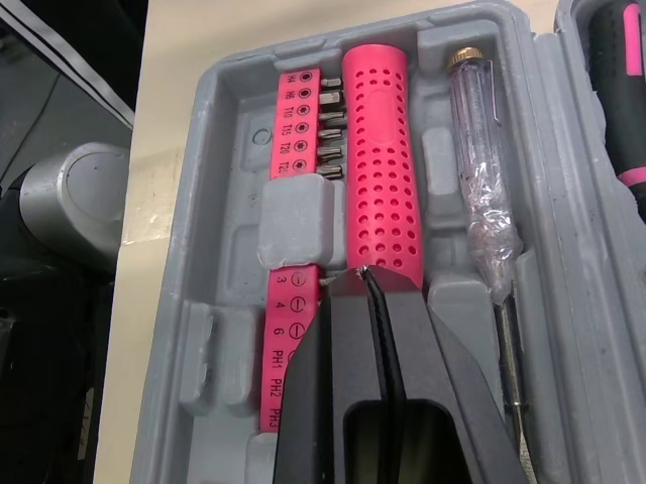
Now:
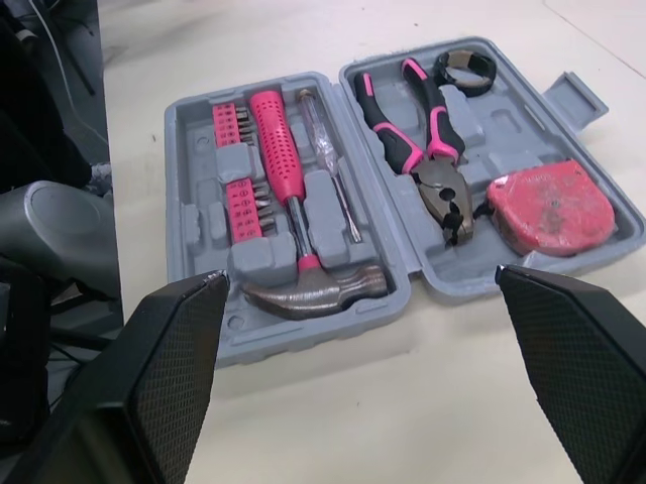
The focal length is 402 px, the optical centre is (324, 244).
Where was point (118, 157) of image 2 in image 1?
[139, 153]
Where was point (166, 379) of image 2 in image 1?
on the gripper
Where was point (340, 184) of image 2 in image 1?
[513, 328]
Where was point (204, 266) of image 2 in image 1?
[205, 448]
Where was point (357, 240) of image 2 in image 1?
out of view
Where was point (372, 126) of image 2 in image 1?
[624, 169]
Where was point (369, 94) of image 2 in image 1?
[634, 70]
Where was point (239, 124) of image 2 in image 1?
[322, 119]
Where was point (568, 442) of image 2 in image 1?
on the gripper
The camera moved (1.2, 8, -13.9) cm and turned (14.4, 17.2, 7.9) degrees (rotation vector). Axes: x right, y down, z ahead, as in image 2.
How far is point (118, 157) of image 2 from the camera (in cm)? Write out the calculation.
Match in image 1: (139, 153)
Lens distortion: small
With the camera's turn undone = (139, 153) rotated by (-14.4, -17.2, -7.9) degrees = (-37, 288)
Parallax in x = -37 - 118 = -155 px
Pixels from centre = -37 - 324 = -361 px
Depth = (focal length * move right - pixels from centre * move ahead) / parallax = (402 * 1.2 - (-361) * (-13.9)) / (-155) = (482.4 - 5017.9) / (-155) = -4535.5 / (-155) = 29.3 cm
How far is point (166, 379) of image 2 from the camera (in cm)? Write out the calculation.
Match in image 1: it moves with the camera, so can't triangulate
Estimated depth ~ 6.5 cm
